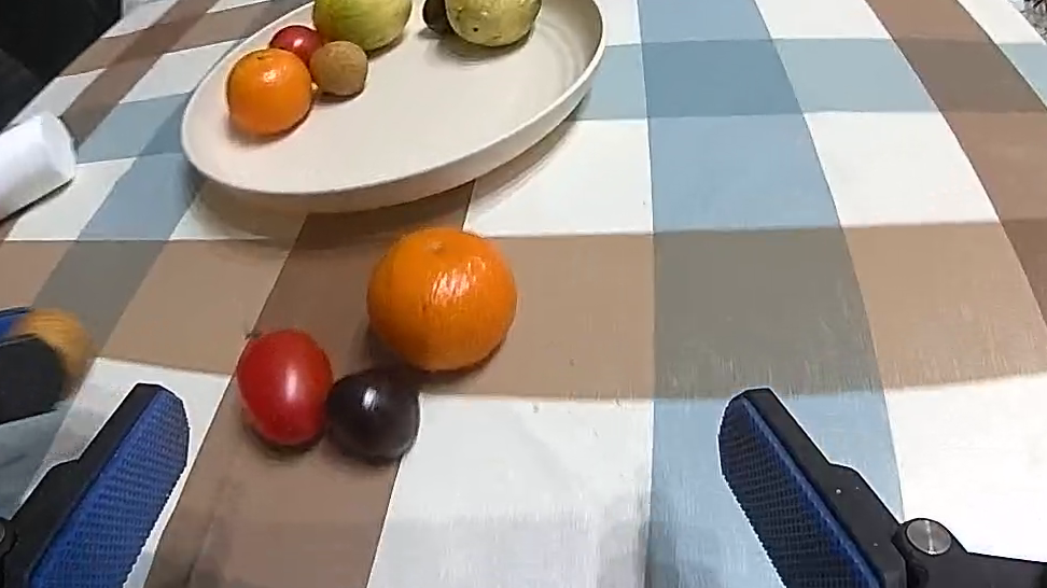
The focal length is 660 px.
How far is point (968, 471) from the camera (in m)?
0.121
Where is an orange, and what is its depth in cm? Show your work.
Location: (442, 298)
Edge pixels: (367, 299), (516, 299)
Span in the image = 516 − 367 = 149 px
Real span ≈ 4.0 cm
Depth = focal length × real span / span in the image = 660 × 4.0 / 149 = 17.7 cm
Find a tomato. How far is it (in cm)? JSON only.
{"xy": [280, 372], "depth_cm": 17.0}
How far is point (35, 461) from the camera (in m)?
0.189
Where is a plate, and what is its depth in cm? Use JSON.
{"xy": [442, 114], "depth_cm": 28.5}
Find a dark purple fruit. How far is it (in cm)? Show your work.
Location: (376, 405)
Edge pixels: (326, 415), (419, 415)
Span in the image = 419 − 326 = 93 px
Real span ≈ 2.4 cm
Depth = focal length × real span / span in the image = 660 × 2.4 / 93 = 17.0 cm
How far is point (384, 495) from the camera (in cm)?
16.2
